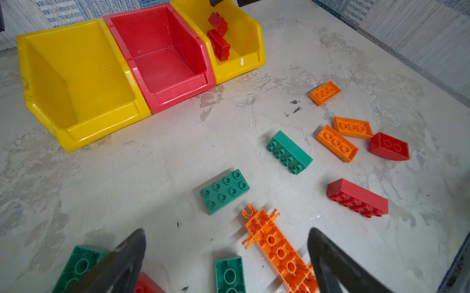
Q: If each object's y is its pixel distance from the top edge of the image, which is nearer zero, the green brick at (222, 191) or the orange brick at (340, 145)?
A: The orange brick.
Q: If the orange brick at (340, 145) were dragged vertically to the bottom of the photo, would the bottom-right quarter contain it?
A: Yes.
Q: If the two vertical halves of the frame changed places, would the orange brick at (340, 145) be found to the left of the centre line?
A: Yes.
